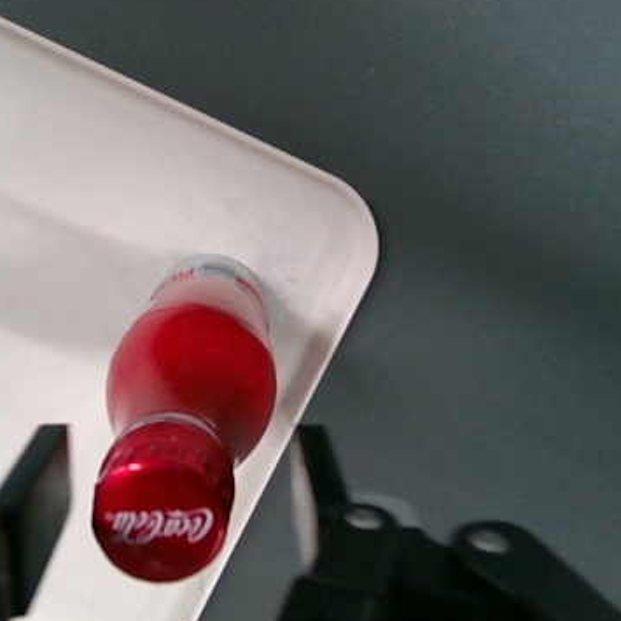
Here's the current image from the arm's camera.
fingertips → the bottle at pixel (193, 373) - 2.5 centimeters.
